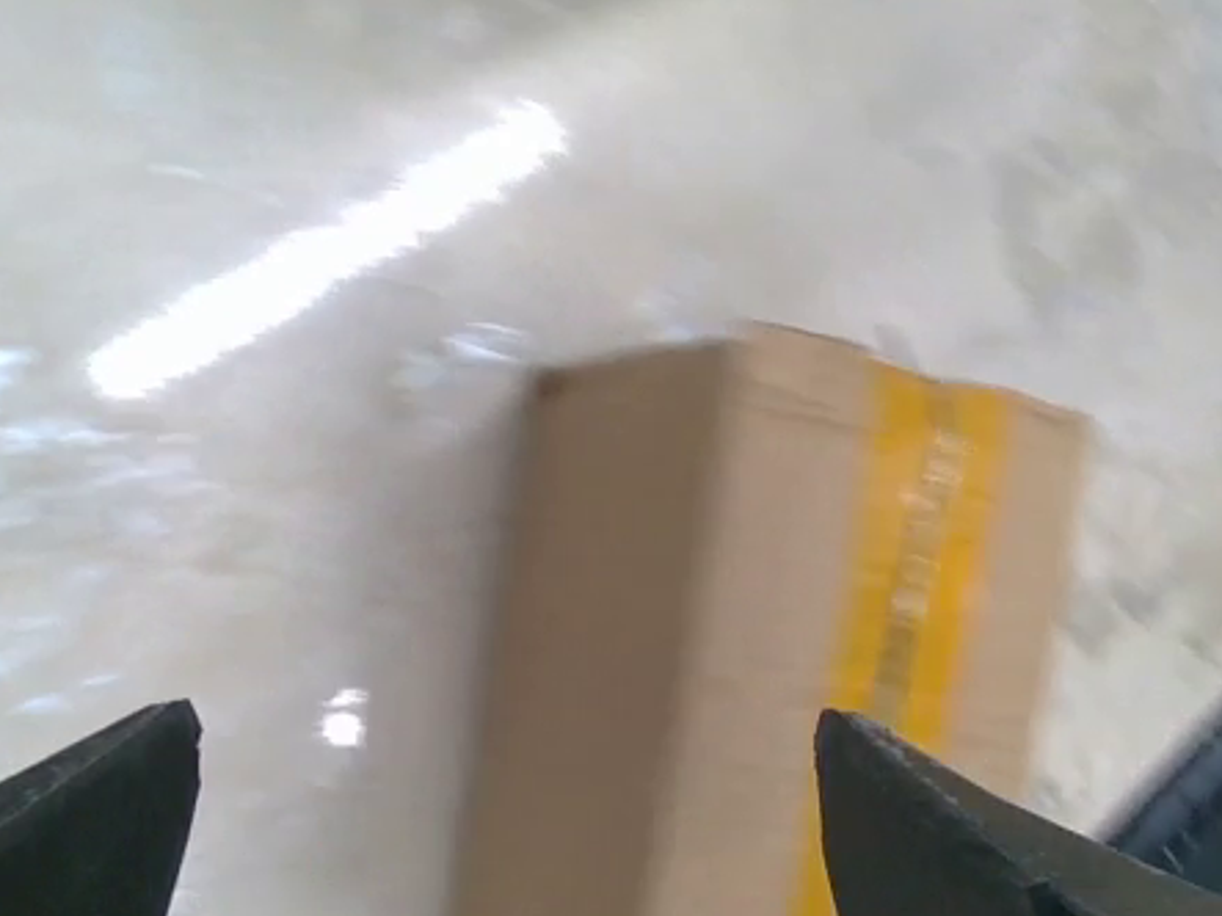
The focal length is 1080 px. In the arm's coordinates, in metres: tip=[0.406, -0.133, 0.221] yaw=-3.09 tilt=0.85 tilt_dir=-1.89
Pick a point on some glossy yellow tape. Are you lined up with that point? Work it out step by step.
Glossy yellow tape: pixel (925, 503)
Spot straight below the gripper: (271, 590)
Error right in the picture ~ 0.135 m
Error up in the picture ~ 0.029 m
Picture right, in the arm's axes = (cos(yaw), sin(yaw)) = (cos(-3.09), sin(-3.09)) = (-0.999, -0.052)
Picture up, in the arm's axes = (-sin(yaw), cos(yaw)) = (0.052, -0.999)
Move = error right * picture right + error up * picture up = 0.135 * (-0.999, -0.052) + 0.029 * (0.052, -0.999) = (-0.133, -0.036) m
Target = tip + move = (0.406, -0.133) + (-0.133, -0.036) = (0.273, -0.169) m
Distance to move = sqrt((-0.133)**2 + (-0.036)**2) = 0.138 m
Lined up (within 0.02 m)? 0.138 >= 0.02, so no
